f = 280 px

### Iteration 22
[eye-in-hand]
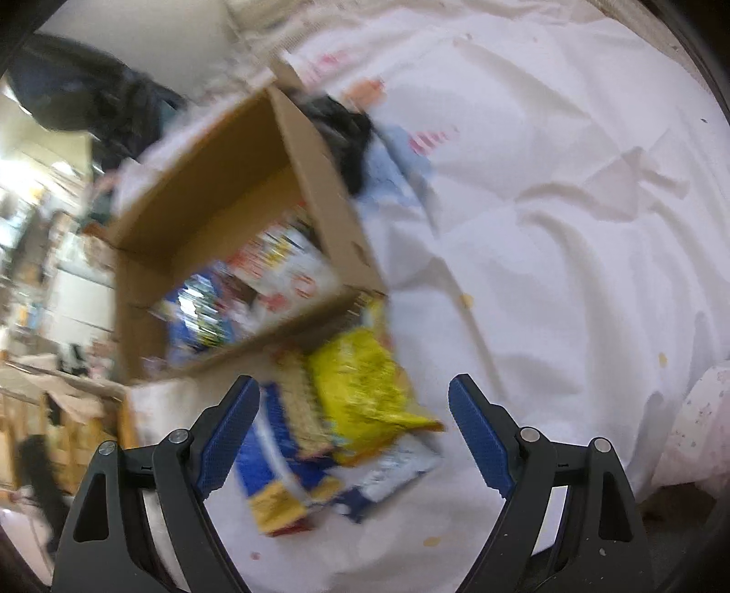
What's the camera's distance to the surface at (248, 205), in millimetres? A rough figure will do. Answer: 292 mm

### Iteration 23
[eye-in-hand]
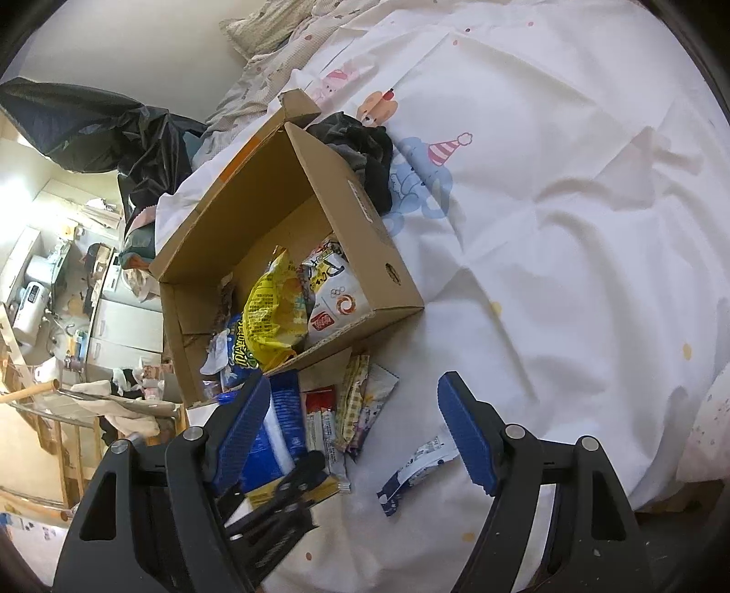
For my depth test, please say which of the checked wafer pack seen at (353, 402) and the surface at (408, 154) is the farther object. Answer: The surface at (408, 154)
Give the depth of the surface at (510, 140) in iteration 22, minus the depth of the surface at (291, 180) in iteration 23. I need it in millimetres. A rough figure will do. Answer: -82 mm
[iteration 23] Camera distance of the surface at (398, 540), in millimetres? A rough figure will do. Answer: 171 mm
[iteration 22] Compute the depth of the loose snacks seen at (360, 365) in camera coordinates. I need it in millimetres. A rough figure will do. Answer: 170 mm
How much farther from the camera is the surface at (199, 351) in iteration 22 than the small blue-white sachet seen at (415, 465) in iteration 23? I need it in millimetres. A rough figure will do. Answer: 90 mm
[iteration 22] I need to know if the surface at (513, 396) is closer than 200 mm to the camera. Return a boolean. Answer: True
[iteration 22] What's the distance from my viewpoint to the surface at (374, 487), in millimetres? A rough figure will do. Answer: 154 mm
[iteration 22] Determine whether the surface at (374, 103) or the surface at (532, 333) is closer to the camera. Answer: The surface at (532, 333)
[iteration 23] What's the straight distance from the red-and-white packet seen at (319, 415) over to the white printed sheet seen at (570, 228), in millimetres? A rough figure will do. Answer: 266 mm
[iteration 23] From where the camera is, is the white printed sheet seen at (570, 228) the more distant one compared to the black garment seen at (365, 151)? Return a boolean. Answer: False
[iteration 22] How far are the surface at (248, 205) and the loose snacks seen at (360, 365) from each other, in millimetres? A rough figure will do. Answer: 231 mm
